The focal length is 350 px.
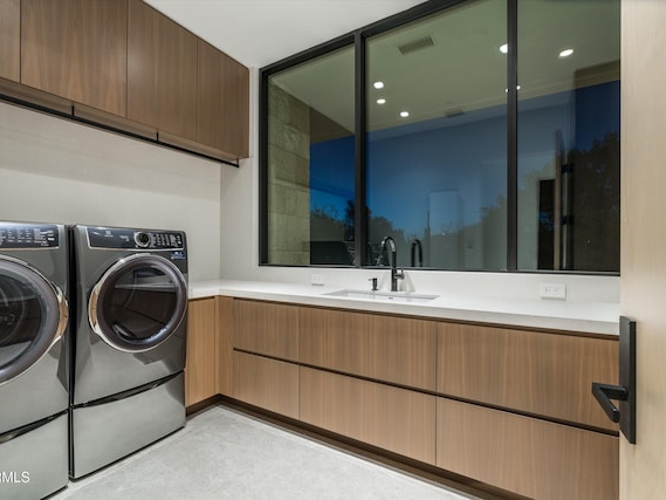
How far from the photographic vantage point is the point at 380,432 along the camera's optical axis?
1860 millimetres

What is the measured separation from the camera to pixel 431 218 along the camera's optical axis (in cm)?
333

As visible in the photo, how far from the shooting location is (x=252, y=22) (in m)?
2.50

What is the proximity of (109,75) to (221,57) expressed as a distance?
1.05 meters

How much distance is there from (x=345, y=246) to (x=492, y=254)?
1.22m

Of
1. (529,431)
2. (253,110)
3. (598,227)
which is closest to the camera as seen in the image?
(529,431)

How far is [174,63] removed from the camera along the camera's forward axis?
2421mm

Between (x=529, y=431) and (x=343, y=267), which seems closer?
(x=529, y=431)

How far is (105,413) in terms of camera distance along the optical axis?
1.79 m

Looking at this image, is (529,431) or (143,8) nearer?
(529,431)

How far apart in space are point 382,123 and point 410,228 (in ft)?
3.33

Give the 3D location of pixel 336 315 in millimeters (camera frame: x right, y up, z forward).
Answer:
(16, -374, 1988)

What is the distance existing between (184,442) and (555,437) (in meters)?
1.95

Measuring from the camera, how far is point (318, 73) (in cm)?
310

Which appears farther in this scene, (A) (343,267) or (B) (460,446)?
(A) (343,267)

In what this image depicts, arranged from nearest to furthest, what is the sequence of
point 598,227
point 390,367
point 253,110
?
point 390,367
point 598,227
point 253,110

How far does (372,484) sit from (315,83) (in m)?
3.06

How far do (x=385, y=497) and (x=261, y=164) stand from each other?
2.63 meters

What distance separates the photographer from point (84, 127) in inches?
89.8

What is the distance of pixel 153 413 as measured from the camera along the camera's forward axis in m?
2.01

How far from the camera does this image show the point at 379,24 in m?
2.59

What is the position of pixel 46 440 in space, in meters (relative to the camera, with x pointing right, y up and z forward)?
(-1.32, -0.88, 1.56)

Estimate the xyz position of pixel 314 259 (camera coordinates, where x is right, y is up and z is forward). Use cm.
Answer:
(-17, -8, 309)
